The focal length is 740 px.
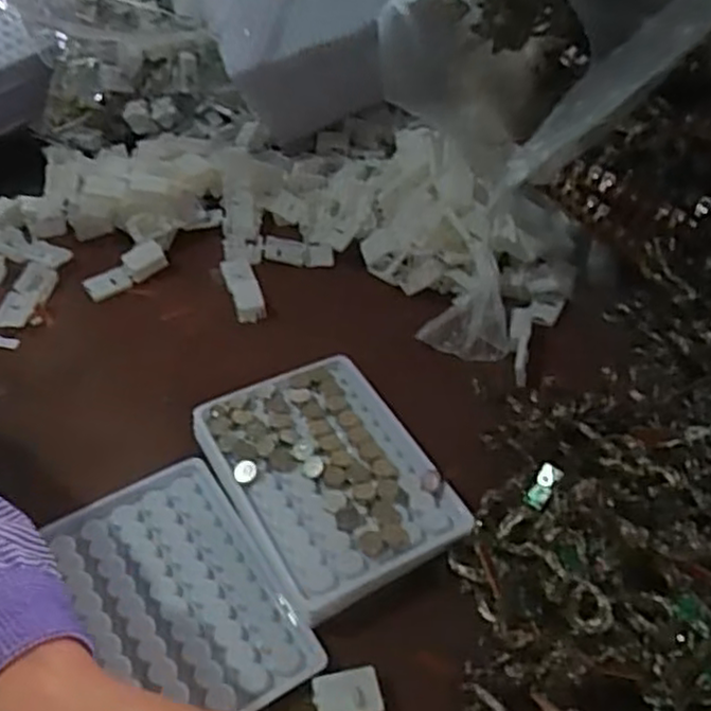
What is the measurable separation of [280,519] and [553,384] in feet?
0.605

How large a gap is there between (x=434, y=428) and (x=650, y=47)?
0.781 ft

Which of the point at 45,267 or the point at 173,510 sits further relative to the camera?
the point at 45,267

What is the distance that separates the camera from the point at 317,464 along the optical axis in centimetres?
37.4

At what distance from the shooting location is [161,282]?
501 millimetres

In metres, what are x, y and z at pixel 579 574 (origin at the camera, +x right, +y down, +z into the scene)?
(0.096, 0.094, 0.319)

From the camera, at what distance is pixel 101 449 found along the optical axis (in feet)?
1.359

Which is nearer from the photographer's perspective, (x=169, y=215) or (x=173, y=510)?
(x=173, y=510)

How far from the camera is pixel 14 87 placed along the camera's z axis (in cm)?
58.7

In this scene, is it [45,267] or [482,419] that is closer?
[482,419]

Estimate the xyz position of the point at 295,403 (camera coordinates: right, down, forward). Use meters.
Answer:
(-0.033, 0.026, 0.402)

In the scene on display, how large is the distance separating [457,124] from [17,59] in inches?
14.15

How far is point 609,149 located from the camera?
500mm

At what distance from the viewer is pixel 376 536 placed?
0.346 meters

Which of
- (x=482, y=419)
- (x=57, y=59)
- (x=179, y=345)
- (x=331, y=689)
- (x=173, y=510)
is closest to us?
(x=331, y=689)

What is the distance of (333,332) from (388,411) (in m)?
0.085

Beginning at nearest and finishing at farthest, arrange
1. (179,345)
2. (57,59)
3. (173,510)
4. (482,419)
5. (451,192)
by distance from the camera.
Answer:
(173,510)
(482,419)
(179,345)
(451,192)
(57,59)

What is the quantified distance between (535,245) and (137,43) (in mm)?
343

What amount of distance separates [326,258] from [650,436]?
24.5cm

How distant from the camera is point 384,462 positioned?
376mm

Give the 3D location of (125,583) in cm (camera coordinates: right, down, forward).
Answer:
(-10.7, 10.6, 34.3)

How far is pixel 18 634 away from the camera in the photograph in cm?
21.6

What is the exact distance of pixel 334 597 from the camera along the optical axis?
32.8 cm
